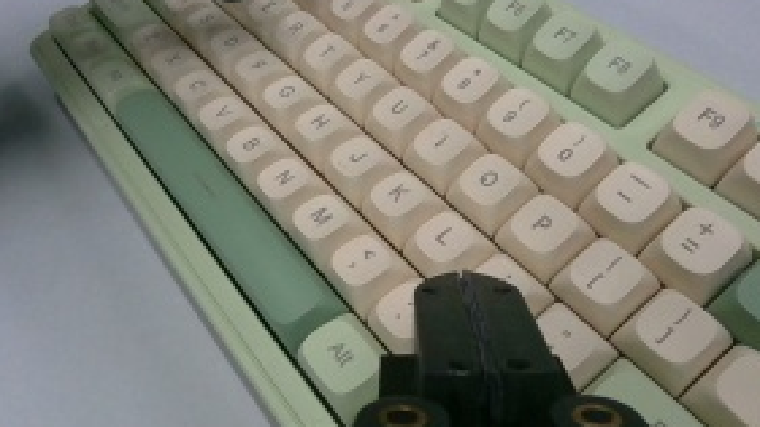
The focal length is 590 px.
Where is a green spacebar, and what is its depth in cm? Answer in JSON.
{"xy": [298, 304], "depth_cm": 14.4}
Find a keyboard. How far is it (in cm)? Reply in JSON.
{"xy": [374, 128], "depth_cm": 17.1}
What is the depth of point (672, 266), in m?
0.13
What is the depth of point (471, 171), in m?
0.15
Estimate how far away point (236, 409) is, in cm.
16.2
